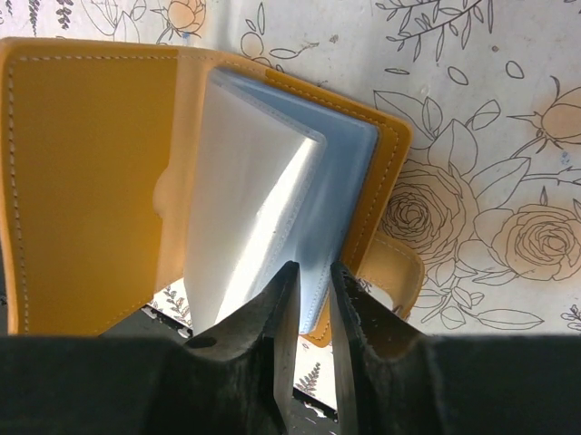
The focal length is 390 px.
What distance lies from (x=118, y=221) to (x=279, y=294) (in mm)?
67

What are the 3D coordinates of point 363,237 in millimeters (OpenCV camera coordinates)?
(26, 7, 136)

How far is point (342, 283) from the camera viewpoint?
0.380 feet

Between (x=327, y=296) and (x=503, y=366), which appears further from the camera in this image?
(x=327, y=296)

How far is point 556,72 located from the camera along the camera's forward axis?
0.341 feet

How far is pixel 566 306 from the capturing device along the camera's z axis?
0.121 metres

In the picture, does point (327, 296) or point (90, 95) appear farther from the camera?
point (327, 296)

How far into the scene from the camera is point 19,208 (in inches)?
4.29

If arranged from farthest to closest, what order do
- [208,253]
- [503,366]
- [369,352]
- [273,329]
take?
[208,253]
[273,329]
[369,352]
[503,366]

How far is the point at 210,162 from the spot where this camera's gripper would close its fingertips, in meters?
0.056

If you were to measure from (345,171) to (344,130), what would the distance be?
0.043 feet

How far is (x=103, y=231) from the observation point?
0.444ft

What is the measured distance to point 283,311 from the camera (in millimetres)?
99

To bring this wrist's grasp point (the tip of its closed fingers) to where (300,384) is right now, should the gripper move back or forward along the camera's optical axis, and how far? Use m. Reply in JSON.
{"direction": "forward", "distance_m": 0.042}

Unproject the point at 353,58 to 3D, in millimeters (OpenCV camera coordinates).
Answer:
(21, -53, 130)

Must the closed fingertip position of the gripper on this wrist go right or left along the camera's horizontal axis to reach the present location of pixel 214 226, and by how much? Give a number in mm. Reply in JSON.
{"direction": "left", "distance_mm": 39}

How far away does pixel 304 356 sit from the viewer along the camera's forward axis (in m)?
0.184

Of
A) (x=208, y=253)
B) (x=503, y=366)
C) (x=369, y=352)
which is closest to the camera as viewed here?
(x=503, y=366)

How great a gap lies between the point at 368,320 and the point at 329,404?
12.0cm

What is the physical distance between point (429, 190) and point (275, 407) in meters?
0.086

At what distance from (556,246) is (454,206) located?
0.033 meters

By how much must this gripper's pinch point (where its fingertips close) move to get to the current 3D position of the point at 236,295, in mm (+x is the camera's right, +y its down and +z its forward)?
(-31, 12, 12)

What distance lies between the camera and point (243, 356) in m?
0.059

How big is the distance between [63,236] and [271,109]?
0.076m

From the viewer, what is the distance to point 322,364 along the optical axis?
0.180 m

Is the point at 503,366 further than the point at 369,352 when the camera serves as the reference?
No

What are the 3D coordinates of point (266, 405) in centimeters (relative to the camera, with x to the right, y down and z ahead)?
(-0.4, 3.4, 7.2)
